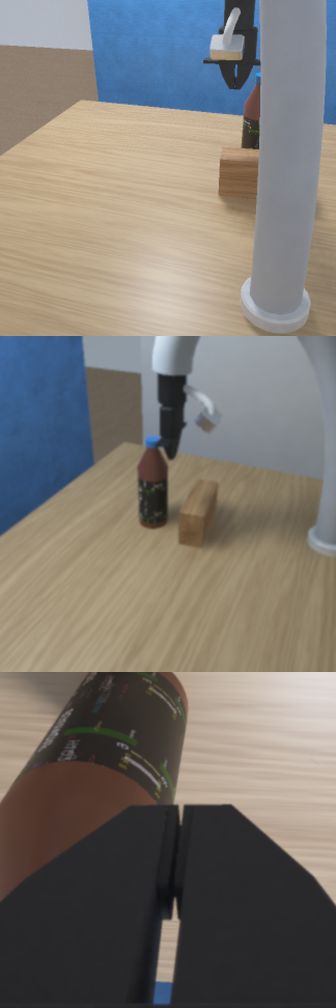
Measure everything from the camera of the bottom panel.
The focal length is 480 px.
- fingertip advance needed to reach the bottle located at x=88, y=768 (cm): 7
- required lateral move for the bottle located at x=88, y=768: left
